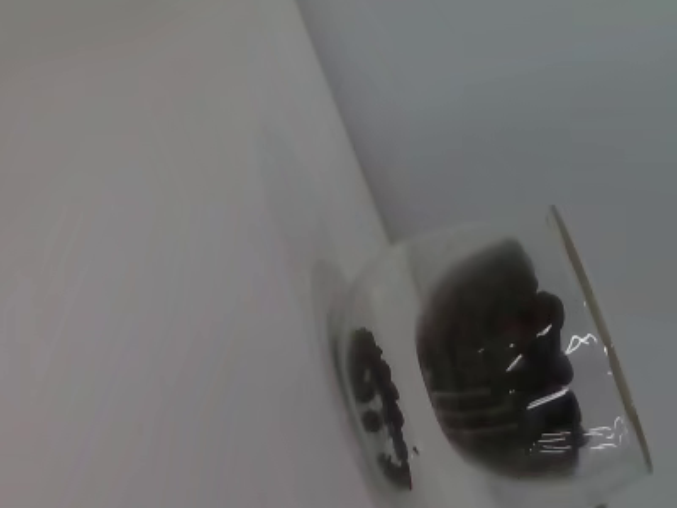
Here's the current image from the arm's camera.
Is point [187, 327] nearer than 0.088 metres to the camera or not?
No

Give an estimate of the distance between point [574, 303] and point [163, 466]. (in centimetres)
15.8

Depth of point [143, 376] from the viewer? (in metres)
0.164

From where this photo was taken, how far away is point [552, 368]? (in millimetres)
286

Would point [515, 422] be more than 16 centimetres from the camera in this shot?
Yes

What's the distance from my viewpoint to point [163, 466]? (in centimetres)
15.9

